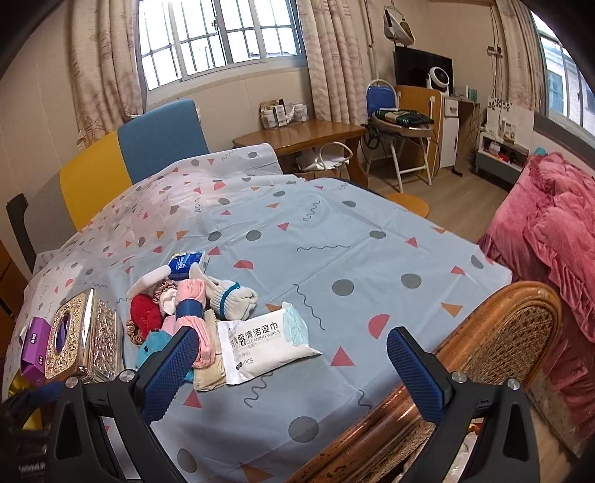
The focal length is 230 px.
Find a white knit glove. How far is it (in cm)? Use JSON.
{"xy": [232, 301], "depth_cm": 28.9}
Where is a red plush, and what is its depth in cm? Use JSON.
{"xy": [145, 314], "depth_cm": 29.3}
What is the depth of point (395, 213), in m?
0.439
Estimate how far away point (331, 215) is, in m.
0.463
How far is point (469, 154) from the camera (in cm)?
175.7
